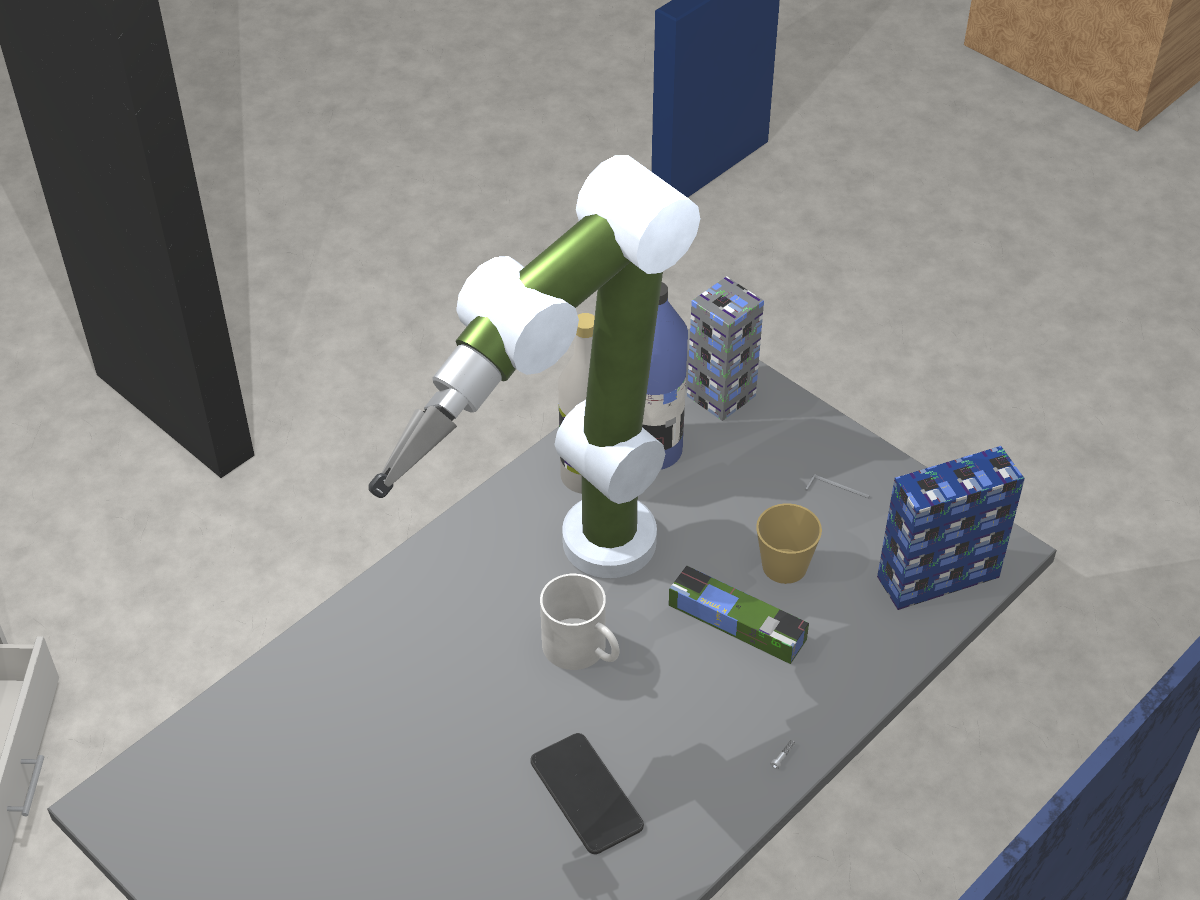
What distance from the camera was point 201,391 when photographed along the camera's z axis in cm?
331.3

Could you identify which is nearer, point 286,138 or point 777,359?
point 777,359

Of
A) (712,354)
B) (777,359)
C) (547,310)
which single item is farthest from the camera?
(777,359)

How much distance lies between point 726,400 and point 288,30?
2293 mm

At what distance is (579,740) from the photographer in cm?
228.4

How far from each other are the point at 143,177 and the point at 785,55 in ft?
6.389

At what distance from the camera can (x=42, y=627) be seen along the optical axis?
3253mm

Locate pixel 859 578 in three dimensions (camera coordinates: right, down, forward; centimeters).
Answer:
(35.2, 17.4, 246.8)

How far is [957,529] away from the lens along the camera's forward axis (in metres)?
2.345

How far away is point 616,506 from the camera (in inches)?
94.43

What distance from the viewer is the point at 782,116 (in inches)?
167.41

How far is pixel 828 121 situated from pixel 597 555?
2075mm

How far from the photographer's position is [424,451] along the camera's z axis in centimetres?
206.2

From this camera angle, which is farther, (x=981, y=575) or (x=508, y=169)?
(x=508, y=169)

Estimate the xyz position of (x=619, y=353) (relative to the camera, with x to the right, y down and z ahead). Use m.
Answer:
(0.024, -0.117, 2.209)

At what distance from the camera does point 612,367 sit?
222.6cm

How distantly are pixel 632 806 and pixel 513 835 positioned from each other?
149mm
